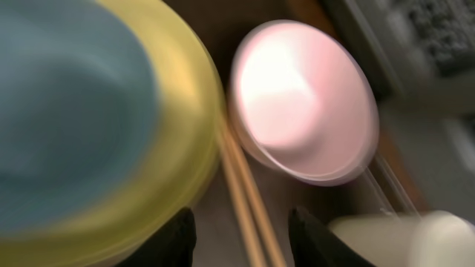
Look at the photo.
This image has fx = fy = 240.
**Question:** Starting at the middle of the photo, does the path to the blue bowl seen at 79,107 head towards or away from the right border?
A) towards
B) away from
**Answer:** B

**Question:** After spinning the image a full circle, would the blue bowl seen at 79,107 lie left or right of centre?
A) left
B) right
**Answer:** A

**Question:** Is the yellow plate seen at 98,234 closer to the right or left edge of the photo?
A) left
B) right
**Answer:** A

